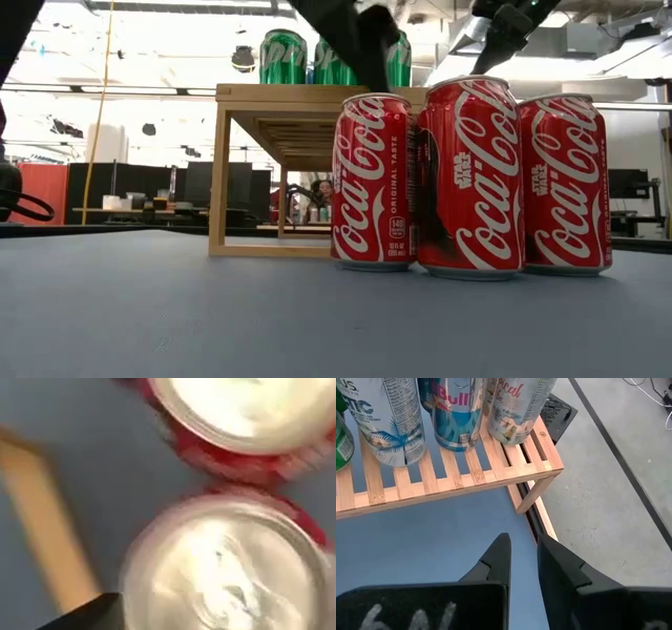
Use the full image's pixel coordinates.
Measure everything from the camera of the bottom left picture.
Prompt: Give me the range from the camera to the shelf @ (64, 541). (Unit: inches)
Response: 9.8 in

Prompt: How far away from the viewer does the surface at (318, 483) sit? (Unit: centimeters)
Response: 23.8 cm

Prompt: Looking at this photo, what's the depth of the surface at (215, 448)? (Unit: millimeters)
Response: 131 mm

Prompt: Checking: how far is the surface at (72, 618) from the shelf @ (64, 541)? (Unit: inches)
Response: 6.3 in

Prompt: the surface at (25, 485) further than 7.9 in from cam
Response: yes

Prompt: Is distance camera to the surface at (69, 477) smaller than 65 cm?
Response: yes

